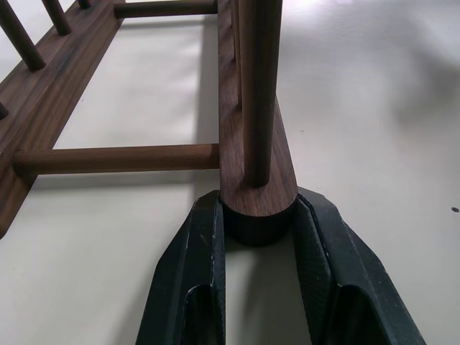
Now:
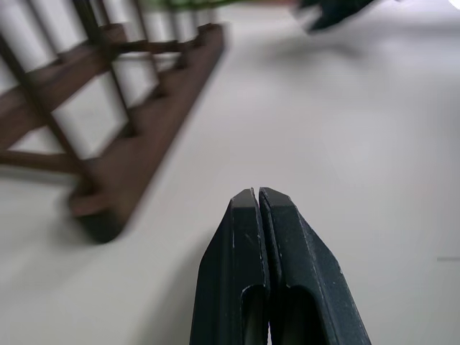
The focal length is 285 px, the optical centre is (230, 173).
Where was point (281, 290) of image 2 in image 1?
on the gripper
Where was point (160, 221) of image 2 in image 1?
hidden
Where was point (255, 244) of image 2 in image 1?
on the gripper
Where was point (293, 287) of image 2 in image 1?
on the gripper
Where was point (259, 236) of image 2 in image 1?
on the gripper
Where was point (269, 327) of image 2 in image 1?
on the gripper
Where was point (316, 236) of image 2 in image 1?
on the gripper
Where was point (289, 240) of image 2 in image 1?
on the gripper
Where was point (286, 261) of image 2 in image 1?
on the gripper
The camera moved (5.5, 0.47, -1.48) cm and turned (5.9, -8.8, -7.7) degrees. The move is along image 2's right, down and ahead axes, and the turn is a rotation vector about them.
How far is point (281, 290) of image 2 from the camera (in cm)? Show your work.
Same point in image 1: it moves with the camera, so can't triangulate
Depth: about 5.8 cm
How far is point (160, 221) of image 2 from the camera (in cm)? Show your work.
Same point in image 1: hidden, so can't triangulate
Depth: about 11.0 cm
